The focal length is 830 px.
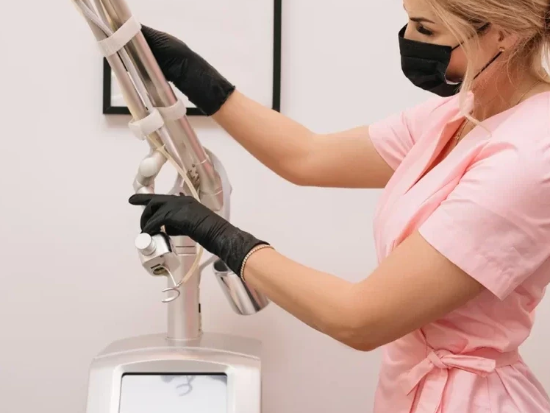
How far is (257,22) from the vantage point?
4.84 feet

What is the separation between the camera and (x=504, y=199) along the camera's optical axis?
37.5 inches

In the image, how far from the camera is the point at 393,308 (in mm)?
978

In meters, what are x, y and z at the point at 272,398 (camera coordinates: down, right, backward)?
(0.35, 0.00, -1.53)

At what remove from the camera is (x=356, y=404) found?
1.54 metres

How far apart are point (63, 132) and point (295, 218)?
44 cm

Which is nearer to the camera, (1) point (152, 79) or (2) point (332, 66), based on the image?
(1) point (152, 79)

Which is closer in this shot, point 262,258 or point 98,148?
point 262,258

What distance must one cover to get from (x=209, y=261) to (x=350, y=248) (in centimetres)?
36

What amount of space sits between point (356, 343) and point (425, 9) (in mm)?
424

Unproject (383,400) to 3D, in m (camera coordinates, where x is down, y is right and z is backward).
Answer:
(0.27, 0.15, -1.16)

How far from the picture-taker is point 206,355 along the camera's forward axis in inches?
47.1

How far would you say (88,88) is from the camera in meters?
1.48

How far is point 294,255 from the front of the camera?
152cm

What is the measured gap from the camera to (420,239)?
0.98 m

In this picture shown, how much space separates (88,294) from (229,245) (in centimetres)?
53

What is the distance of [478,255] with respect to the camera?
958mm

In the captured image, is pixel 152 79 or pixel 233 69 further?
pixel 233 69

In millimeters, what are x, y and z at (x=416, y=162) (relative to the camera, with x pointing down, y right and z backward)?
(-61, 196, -1160)

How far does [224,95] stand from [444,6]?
41cm

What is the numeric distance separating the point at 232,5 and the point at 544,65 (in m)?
0.54
